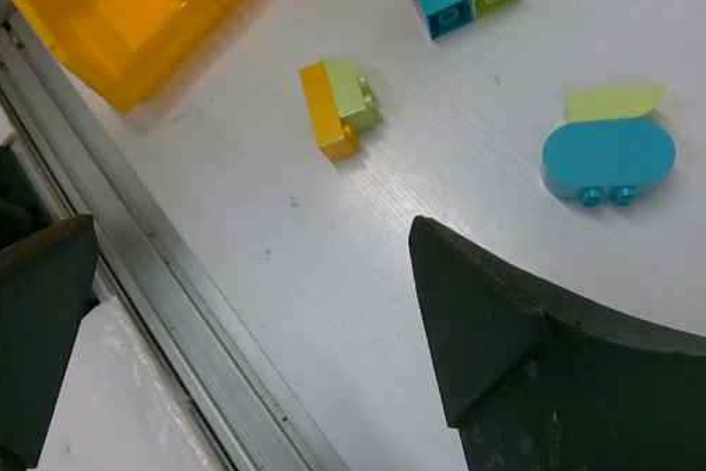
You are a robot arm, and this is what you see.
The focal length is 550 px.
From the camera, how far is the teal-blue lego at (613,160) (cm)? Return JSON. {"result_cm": 29.4}
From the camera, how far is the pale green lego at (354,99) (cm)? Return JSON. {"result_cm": 36.7}
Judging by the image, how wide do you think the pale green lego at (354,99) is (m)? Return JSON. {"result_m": 0.024}
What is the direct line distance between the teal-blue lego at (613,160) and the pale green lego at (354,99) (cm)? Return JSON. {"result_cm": 15.4}
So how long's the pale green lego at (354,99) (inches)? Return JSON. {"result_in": 2.0}
